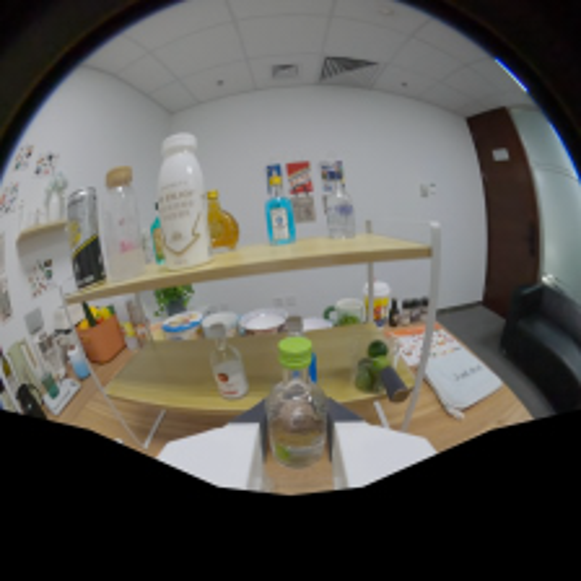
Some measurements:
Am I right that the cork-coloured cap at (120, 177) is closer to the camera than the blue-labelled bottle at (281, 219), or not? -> yes
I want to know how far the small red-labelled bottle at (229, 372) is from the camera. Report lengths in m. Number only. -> 0.24
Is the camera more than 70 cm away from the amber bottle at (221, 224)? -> no
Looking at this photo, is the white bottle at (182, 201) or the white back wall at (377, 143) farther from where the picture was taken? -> white back wall
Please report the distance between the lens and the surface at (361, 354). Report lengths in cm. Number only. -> 25
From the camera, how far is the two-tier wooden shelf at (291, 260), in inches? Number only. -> 7
